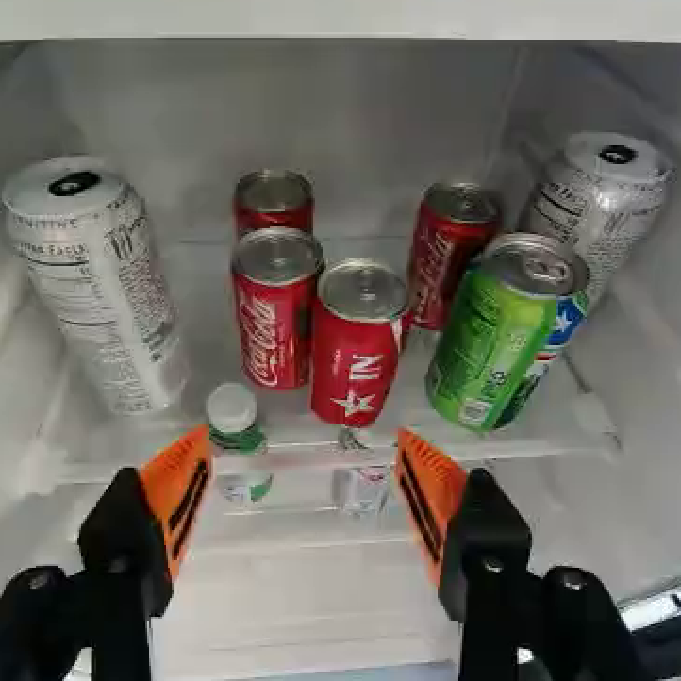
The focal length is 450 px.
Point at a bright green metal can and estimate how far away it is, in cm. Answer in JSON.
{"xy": [493, 340], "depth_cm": 24.5}
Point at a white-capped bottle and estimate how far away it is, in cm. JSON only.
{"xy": [231, 410], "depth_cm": 36.1}
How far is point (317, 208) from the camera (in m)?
0.452
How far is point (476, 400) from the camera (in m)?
0.282
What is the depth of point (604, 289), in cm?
28.0
